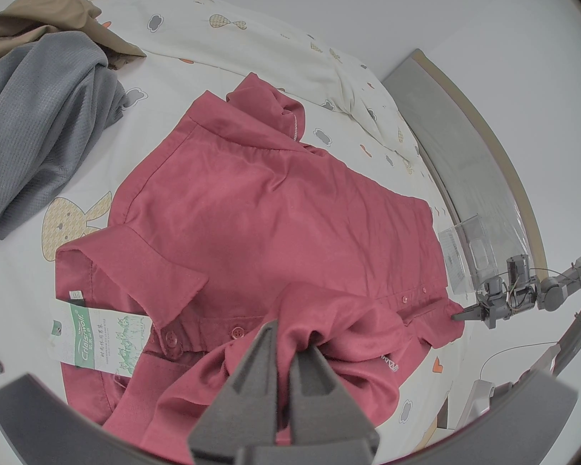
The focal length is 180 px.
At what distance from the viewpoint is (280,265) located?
0.189m

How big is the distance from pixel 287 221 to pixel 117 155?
7.88 inches

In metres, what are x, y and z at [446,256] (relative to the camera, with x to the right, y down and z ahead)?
(0.505, 0.079, 0.493)

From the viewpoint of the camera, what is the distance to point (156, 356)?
0.083 metres

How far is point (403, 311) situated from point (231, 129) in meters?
0.367

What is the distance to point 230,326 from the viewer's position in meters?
0.140

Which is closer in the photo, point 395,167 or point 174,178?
point 174,178

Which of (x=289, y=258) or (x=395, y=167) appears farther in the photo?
(x=395, y=167)

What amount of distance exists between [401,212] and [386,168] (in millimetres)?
143

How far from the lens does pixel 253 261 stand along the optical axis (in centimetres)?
17.5

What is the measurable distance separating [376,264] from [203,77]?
430mm

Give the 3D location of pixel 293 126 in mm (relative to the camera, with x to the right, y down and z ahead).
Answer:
(5, -132, 211)

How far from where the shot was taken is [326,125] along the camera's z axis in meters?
0.375

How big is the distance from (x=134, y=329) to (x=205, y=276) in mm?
65

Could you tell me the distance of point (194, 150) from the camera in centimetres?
17.8

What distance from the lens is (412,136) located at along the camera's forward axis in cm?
59.2

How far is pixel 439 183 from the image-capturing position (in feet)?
2.646

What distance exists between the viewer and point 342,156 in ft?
1.145

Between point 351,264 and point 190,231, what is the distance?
19.9 cm

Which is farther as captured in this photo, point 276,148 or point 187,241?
point 276,148

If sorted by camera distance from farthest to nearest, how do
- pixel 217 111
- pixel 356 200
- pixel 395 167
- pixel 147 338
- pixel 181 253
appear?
pixel 395 167, pixel 356 200, pixel 217 111, pixel 181 253, pixel 147 338

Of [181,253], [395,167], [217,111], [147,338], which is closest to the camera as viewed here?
[147,338]

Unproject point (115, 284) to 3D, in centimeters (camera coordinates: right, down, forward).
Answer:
(-12.4, 3.8, 9.6)
